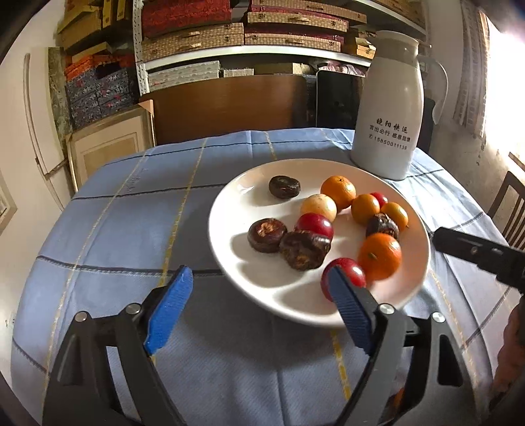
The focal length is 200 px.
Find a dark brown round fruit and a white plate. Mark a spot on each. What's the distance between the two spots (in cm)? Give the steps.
Dark brown round fruit: pixel (305, 250), depth ≈ 16.5 cm
White plate: pixel (290, 293), depth ≈ 16.8 cm
Difference in the image plane ≈ 4.1 cm
Depth difference = 16.8 − 16.5 = 0.3 cm
Total distance = √(difference in the image plane² + depth difference²) = √(4.1² + 0.3²) = 4.1 cm
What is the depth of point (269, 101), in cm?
94.0
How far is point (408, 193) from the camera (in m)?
0.300
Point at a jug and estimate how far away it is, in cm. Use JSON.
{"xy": [390, 107], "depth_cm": 26.0}
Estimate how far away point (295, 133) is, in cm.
49.8
